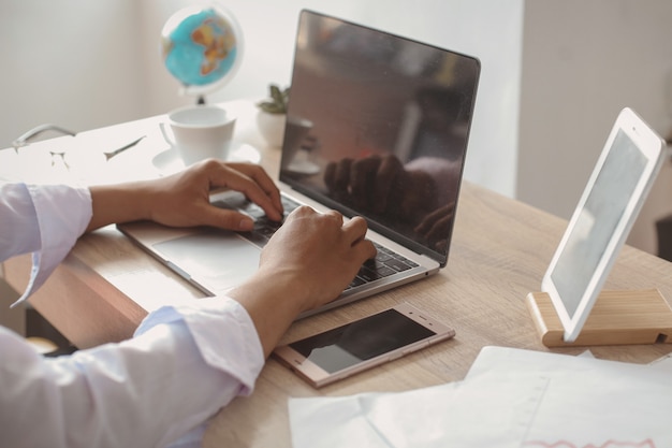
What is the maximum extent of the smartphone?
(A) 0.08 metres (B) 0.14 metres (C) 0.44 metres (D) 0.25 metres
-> B
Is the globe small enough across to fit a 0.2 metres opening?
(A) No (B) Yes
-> B
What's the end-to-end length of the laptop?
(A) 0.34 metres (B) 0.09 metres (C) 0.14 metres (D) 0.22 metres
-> A
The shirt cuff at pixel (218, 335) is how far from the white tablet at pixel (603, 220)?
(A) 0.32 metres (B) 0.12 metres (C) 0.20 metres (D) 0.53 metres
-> A
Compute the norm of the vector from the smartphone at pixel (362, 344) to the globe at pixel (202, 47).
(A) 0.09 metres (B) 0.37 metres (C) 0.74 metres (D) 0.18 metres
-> C
